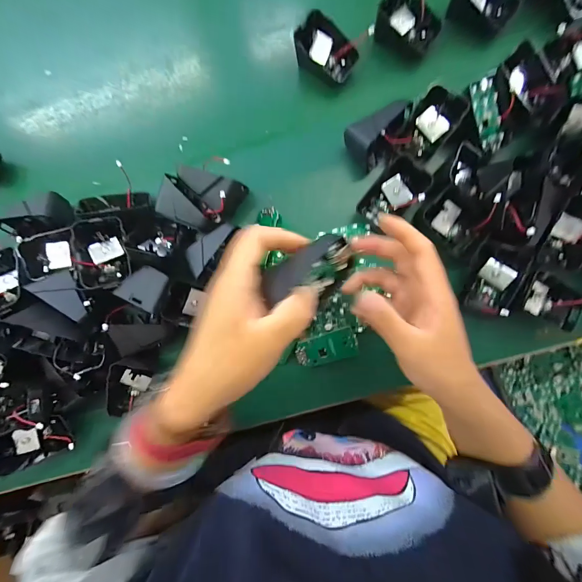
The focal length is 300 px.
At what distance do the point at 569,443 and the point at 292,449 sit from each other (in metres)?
0.632

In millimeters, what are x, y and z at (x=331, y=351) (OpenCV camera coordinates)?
(42, 62, 312)

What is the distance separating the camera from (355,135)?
29.8 centimetres

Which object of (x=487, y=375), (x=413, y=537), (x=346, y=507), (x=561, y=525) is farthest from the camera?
(x=487, y=375)

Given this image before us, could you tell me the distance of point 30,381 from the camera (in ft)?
0.965

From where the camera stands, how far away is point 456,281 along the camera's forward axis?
313 millimetres

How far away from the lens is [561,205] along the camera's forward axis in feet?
0.921

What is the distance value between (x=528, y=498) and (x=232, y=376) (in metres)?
0.270

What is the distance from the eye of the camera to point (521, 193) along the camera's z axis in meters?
0.285

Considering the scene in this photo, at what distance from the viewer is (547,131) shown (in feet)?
0.957

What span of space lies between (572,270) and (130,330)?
0.441 m

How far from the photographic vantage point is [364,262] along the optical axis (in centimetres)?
32.2

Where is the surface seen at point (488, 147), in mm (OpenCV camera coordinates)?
(199, -145, 302)

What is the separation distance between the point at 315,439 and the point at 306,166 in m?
0.307

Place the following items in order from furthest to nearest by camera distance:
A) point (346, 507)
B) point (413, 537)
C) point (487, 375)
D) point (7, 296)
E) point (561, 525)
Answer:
point (487, 375)
point (7, 296)
point (561, 525)
point (346, 507)
point (413, 537)

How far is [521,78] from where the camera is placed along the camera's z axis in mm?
308

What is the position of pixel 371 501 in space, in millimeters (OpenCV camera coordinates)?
(55, 143, 204)

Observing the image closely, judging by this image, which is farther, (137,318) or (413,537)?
(137,318)

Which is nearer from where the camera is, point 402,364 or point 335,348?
point 402,364

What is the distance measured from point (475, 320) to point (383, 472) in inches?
7.20

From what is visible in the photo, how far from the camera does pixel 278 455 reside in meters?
0.254

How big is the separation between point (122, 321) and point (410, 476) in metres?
0.311
